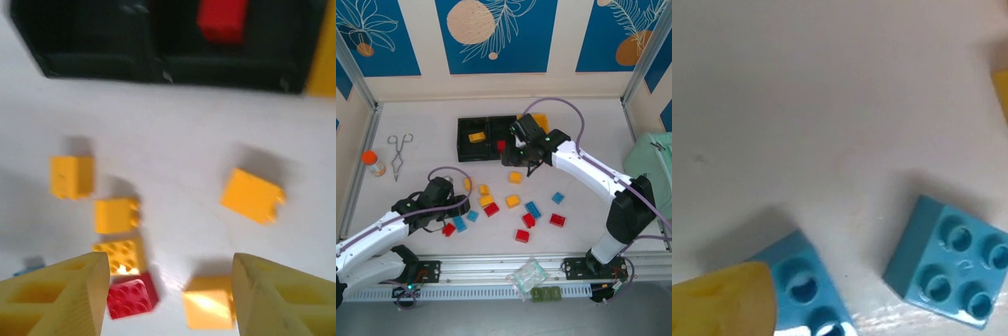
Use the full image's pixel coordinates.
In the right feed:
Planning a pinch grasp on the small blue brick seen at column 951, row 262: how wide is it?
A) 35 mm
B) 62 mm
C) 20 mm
A) 35 mm
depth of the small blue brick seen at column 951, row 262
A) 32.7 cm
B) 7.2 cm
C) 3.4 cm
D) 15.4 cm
D) 15.4 cm
